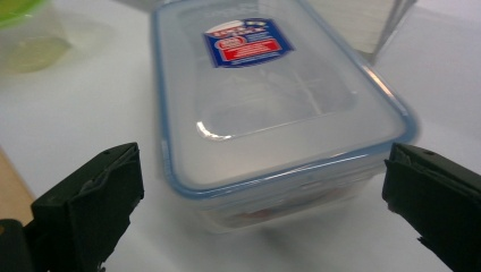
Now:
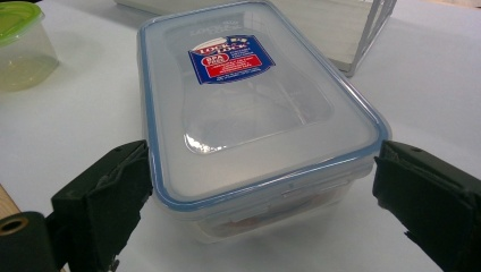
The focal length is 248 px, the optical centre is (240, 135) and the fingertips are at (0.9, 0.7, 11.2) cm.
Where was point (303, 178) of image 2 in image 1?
[317, 172]
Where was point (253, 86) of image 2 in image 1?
[267, 73]
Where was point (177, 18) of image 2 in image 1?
[192, 0]
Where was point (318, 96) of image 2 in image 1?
[339, 85]
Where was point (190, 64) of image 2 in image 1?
[203, 46]
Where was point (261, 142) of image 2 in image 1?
[274, 131]
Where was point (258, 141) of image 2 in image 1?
[272, 130]
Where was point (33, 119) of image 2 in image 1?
[43, 101]
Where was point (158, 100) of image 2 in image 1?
[170, 83]
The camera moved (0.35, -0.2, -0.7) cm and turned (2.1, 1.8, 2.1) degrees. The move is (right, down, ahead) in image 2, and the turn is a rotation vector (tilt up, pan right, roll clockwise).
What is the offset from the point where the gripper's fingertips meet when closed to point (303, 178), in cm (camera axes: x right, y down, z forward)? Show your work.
Match in image 1: (317, 172)
Lens distortion: small
Corrected for the turn = (317, 172) rotated by (-2.1, -1.8, -2.1) degrees = (310, 178)
Disparity in x = 310 − 303 = 7 px, too small to triangulate
Estimated depth ≈ 11.3 cm
Right of the camera = (x − centre x) × depth ÷ focal length = (303 − 240) × 11.3 ÷ 248 = 2.9 cm
Down from the camera = (y − centre y) × depth ÷ focal length = (178 − 135) × 11.3 ÷ 248 = 2.0 cm
From the fingertips = (right, down, depth) − fingertips = (2.9, 2.0, 11.3) − (0.9, 0.7, 11.2) = (2.0, 1.3, 0.1) cm
Is that point where the fingertips would close? maybe
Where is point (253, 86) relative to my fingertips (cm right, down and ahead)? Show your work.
Match in image 1: (267, 73)
Lens distortion: small
Corrected for the turn = (267, 73) rotated by (-2.1, -1.8, -2.1) degrees = (257, 82)
Disparity in x = 257 − 253 = 4 px, too small to triangulate
Estimated depth ≈ 14.9 cm
Right of the camera = (x − centre x) × depth ÷ focal length = (253 − 240) × 14.9 ÷ 248 = 0.8 cm
Down from the camera = (y − centre y) × depth ÷ focal length = (86 − 135) × 14.9 ÷ 248 = -2.9 cm
From the fingertips = (right, down, depth) − fingertips = (0.8, -2.9, 14.9) − (0.9, 0.7, 11.2) = (-0.1, -3.6, 3.7) cm
Is that point where the fingertips would close? no
